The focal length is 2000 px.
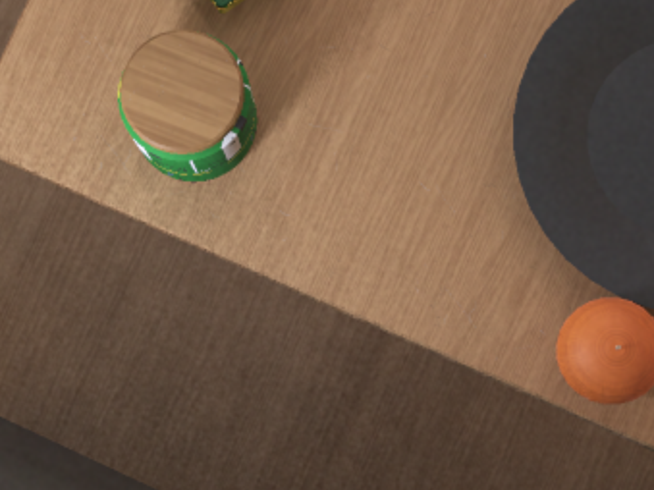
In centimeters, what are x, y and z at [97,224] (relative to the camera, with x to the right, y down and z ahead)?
(-23.1, -2.0, 200.8)

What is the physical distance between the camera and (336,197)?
1401mm

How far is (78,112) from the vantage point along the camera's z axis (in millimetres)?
1410

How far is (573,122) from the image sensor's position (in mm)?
1397

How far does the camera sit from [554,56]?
139.2 centimetres

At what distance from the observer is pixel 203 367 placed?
1.991 m

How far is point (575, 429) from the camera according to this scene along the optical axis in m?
1.979

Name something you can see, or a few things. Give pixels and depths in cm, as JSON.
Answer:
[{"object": "jar", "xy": [188, 105], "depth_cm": 128.6}]

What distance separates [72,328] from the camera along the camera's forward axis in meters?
1.996

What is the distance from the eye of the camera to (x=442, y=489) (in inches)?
77.74
